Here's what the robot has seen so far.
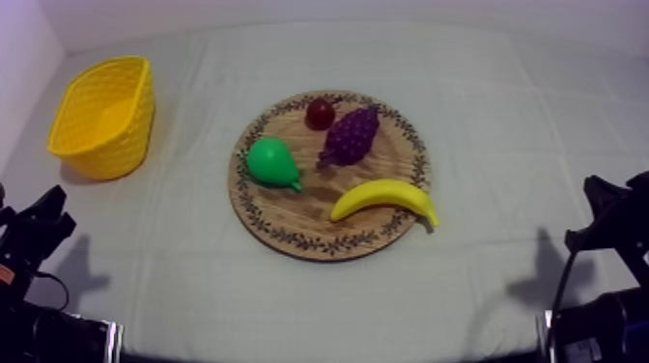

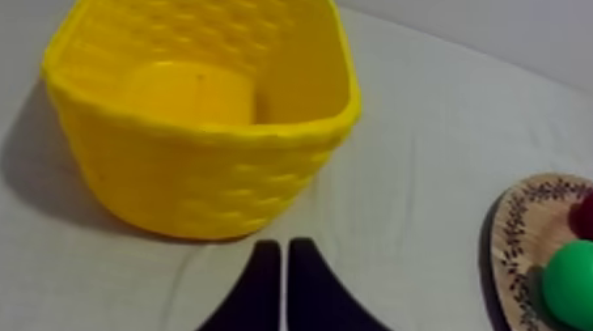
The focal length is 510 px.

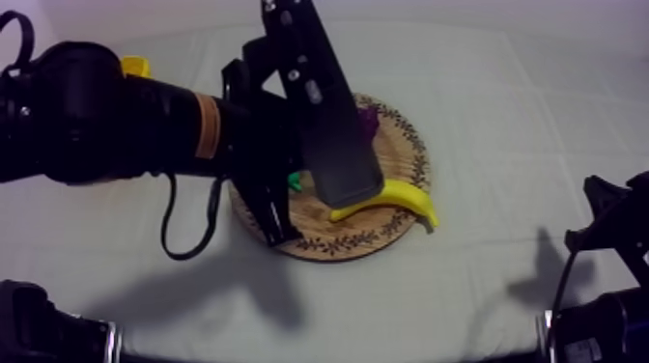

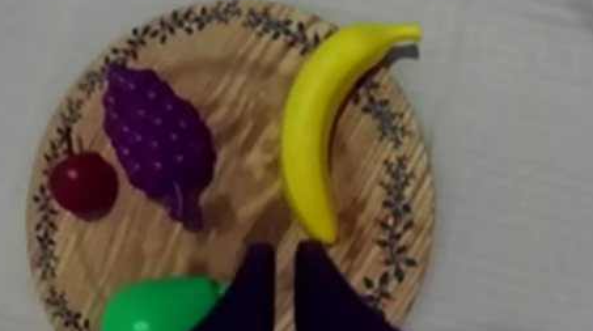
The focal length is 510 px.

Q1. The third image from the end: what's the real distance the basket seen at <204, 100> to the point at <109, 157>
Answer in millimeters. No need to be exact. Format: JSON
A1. {"estimate_mm": 179}

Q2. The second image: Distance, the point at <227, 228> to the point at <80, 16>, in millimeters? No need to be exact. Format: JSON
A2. {"estimate_mm": 177}

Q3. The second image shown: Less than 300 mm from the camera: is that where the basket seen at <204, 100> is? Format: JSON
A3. {"estimate": false}

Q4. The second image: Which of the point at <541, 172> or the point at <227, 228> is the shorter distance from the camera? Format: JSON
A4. {"estimate": "point at <227, 228>"}

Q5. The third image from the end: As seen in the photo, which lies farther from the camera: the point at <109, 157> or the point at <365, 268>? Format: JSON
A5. {"estimate": "point at <365, 268>"}

